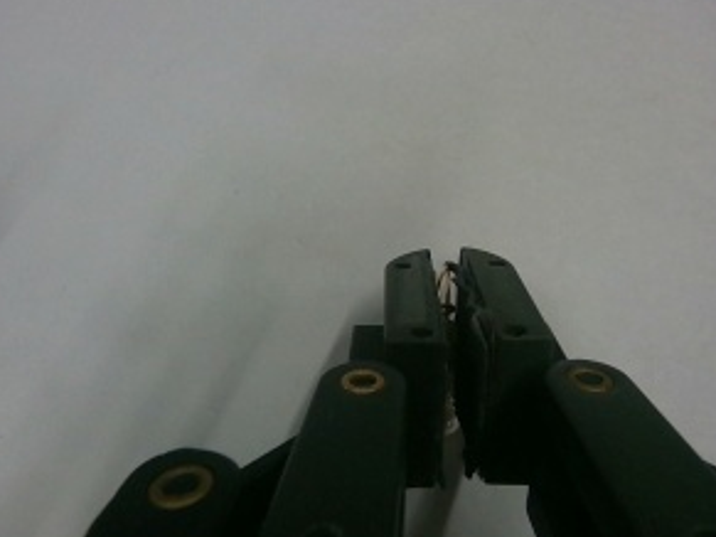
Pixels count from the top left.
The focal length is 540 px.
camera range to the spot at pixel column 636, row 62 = 146 mm
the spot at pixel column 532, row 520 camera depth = 76 mm
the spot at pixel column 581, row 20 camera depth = 155 mm
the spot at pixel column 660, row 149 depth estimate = 132 mm
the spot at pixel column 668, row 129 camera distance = 135 mm
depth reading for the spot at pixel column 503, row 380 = 74 mm
